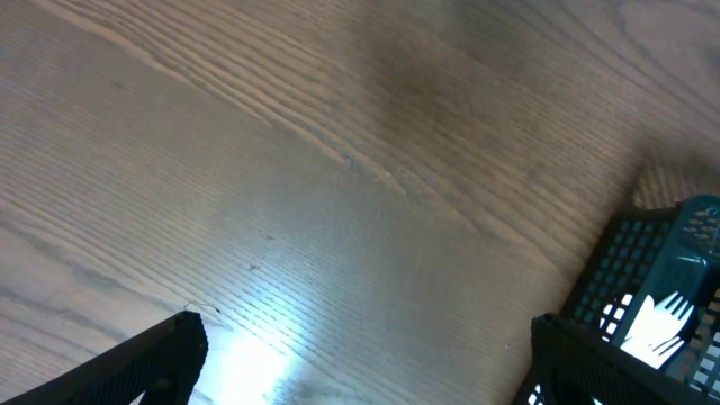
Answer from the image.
left or right from the gripper to the dark basket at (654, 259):
right
remaining stroke from the gripper tips to the dark basket (cm):
14.7
